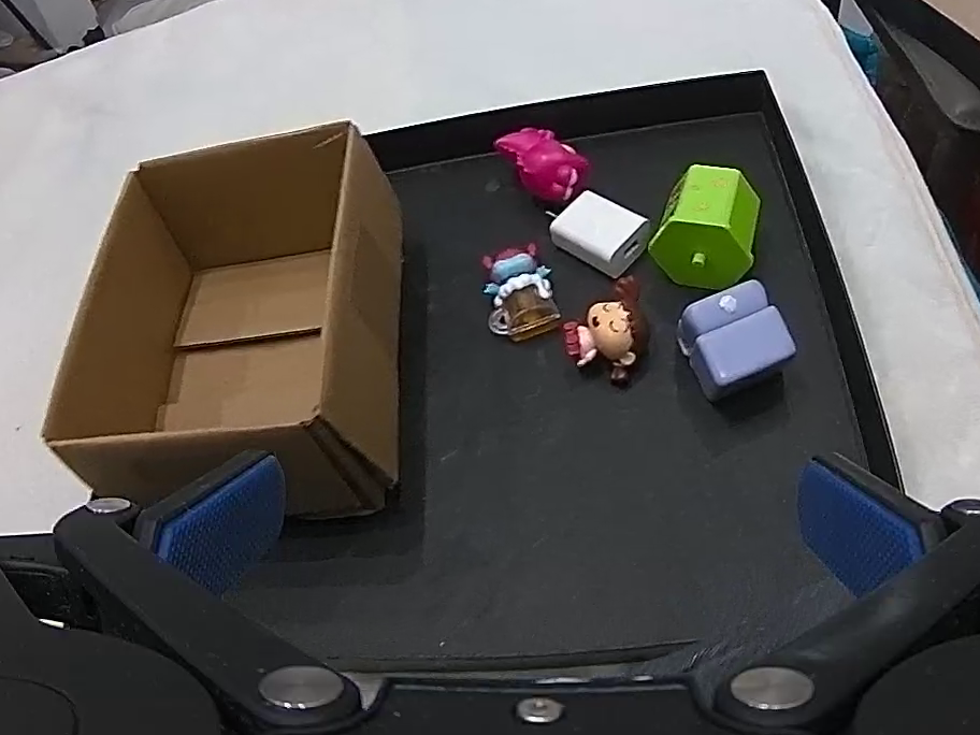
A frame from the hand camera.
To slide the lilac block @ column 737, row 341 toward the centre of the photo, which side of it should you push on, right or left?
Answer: right
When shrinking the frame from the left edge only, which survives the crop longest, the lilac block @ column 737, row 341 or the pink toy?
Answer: the lilac block
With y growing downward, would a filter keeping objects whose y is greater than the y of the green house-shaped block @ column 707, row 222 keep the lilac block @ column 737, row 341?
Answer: yes
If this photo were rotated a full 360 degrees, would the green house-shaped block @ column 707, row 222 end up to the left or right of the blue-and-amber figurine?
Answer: right
